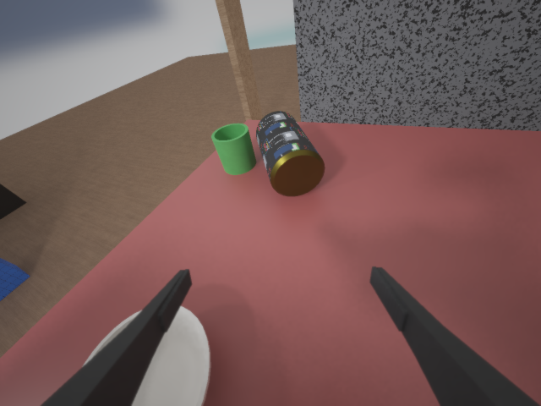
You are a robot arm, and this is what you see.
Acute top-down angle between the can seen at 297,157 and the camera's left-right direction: 79°
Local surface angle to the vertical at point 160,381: 90°
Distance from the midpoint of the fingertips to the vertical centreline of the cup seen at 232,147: 10 in
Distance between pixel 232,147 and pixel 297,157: 4 in
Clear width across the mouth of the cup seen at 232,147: 2 in
